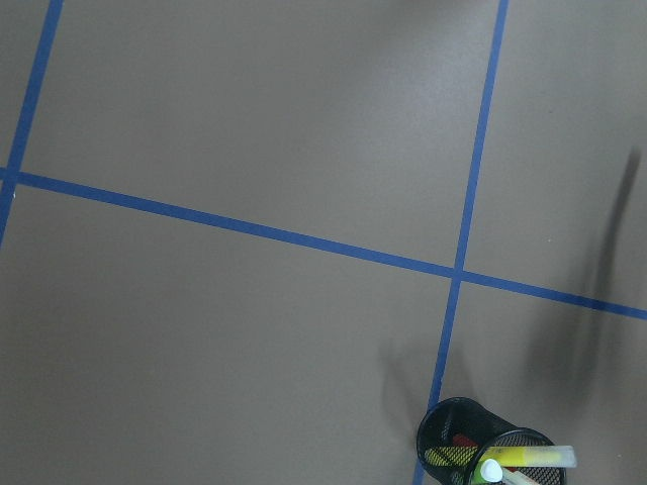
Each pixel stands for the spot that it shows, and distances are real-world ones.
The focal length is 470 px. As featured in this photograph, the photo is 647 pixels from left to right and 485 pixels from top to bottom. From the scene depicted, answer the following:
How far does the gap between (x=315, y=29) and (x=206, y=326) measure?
0.29 metres

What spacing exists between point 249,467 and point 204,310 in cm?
14.4

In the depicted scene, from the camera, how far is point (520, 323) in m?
0.47

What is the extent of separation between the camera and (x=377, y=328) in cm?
44.2

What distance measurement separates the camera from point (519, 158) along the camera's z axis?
0.48 meters

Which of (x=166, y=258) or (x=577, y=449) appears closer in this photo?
(x=166, y=258)

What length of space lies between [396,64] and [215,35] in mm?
170

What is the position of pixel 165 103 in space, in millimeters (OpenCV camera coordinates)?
(-136, -121, 404)

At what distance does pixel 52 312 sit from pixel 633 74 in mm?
626

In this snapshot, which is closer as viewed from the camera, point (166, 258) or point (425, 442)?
point (166, 258)

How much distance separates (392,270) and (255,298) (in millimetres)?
132

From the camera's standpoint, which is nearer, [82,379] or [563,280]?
[82,379]

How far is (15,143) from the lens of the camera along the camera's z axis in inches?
14.89

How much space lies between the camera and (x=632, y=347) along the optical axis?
504 mm

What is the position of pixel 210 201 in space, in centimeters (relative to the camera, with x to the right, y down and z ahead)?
(-9.9, -3.7, 41.1)

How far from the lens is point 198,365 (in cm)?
40.6

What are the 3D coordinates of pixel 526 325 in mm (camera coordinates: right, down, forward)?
(206, 83, 476)

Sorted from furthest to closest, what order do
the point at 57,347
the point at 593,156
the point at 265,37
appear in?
1. the point at 593,156
2. the point at 265,37
3. the point at 57,347

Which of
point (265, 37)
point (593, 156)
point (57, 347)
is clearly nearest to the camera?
point (57, 347)

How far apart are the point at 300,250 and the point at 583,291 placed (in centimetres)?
30.4

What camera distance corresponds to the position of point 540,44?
48.7 cm

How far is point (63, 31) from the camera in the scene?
0.39 meters

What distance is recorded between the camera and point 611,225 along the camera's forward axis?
500 millimetres
